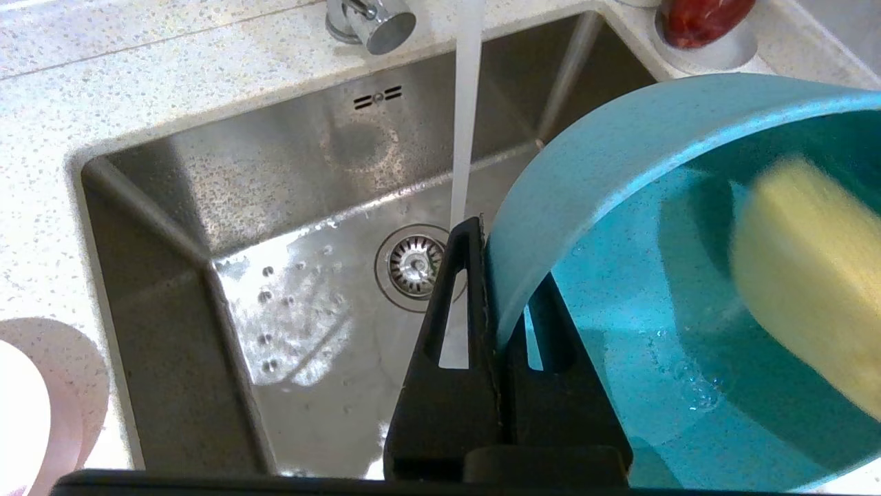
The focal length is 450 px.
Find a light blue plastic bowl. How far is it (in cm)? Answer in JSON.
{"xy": [698, 426], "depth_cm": 16.4}
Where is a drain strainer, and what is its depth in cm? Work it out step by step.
Pixel: (411, 250)
Edges: (395, 304), (418, 224)
Size in pixels = sqrt((418 - 395)^2 + (304 - 224)^2) = 83 px
Real size: about 11.1 cm
Distance from the camera = focal length * real size / size in pixels = 450 * 11.1 / 83 = 60.2 cm
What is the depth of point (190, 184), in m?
0.424
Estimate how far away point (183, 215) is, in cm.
45.3
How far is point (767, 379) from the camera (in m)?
0.158
